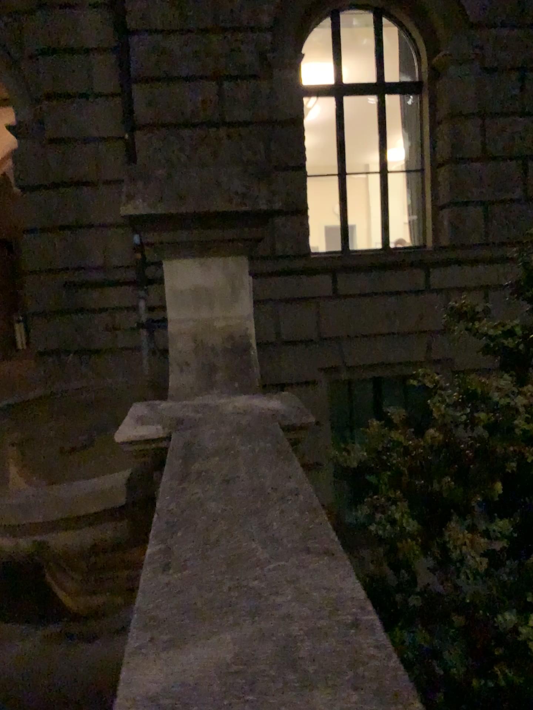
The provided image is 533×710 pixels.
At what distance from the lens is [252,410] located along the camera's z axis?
78.0 inches

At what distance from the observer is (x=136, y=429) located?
198cm

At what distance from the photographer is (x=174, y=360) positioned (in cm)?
271

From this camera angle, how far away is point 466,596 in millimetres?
1953

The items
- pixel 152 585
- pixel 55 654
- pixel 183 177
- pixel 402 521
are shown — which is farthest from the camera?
pixel 183 177

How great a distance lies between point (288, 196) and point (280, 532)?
1.99 meters

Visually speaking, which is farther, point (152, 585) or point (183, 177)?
point (183, 177)

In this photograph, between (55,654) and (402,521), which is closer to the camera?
(402,521)

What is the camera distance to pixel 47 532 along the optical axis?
7.49ft

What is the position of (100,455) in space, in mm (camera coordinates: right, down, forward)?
(-666, 434, 2389)

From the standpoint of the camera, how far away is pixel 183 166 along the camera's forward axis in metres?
2.96

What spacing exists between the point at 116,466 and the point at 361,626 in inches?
67.5

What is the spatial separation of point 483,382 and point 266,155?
5.21ft

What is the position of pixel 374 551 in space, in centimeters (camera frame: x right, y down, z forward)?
(48, 89, 258)

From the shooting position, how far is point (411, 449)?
82.3 inches

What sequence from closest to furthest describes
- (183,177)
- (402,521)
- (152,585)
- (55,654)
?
(152,585) → (402,521) → (55,654) → (183,177)

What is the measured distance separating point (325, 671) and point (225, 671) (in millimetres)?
118

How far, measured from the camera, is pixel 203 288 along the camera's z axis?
9.28 ft

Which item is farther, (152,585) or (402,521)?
(402,521)

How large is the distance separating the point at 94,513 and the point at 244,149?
1.89 m

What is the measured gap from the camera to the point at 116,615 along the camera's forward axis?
2.72 m

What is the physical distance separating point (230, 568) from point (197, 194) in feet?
6.96

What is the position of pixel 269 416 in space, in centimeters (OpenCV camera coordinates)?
(1, 22, 191)
